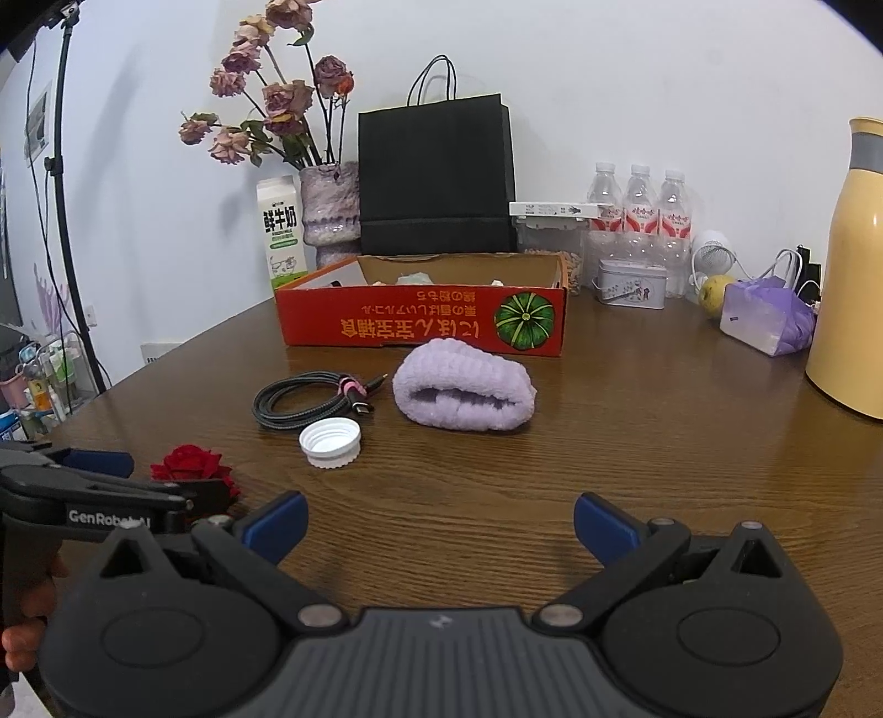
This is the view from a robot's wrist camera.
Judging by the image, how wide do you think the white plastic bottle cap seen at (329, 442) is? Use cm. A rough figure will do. Roughly 4 cm.
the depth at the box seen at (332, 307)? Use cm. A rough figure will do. The depth is 44 cm.
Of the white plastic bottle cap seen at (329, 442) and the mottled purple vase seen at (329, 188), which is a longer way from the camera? The mottled purple vase sits farther back.
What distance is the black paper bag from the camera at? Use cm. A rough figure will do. Close to 58 cm.
